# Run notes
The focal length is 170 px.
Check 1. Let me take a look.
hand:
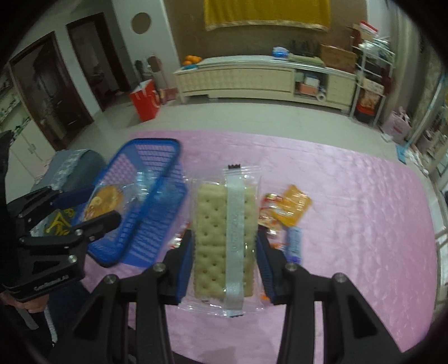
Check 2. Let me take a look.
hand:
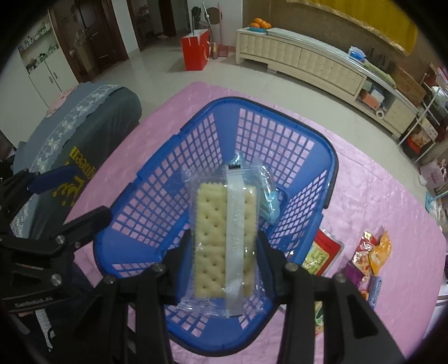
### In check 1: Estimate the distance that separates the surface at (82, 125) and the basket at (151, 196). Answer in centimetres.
325

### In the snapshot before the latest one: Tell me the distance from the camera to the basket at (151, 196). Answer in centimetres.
25

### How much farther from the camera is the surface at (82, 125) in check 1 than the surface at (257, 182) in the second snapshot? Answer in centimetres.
198

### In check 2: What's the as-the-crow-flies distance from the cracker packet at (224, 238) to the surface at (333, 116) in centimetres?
134

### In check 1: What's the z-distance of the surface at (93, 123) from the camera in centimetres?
208

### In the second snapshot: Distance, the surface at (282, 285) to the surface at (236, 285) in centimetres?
4

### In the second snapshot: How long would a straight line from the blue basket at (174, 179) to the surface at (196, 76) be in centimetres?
142

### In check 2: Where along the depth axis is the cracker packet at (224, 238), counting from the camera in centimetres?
11

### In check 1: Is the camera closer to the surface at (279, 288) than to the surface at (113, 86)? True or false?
True

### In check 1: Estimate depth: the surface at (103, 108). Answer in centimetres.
227

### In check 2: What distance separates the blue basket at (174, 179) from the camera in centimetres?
22

